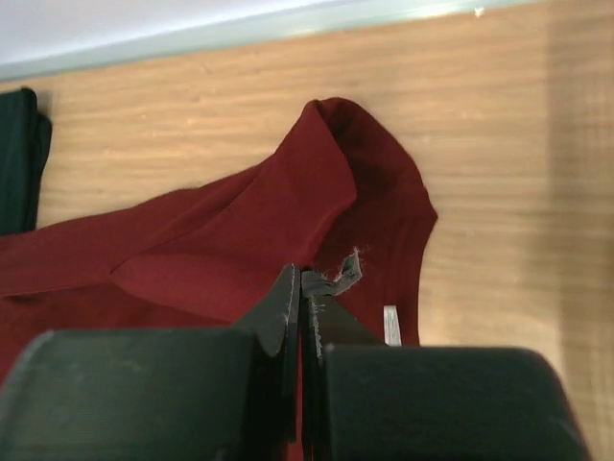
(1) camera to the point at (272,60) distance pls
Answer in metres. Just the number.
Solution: 0.353
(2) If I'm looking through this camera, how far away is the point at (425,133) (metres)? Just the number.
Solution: 0.294
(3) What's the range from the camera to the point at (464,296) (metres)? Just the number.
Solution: 0.271
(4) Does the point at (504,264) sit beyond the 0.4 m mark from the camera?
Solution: no
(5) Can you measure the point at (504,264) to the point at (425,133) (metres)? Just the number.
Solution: 0.114
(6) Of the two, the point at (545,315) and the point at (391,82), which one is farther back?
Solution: point at (391,82)
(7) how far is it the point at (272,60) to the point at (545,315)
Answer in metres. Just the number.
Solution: 0.308
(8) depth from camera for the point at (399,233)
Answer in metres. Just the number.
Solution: 0.289
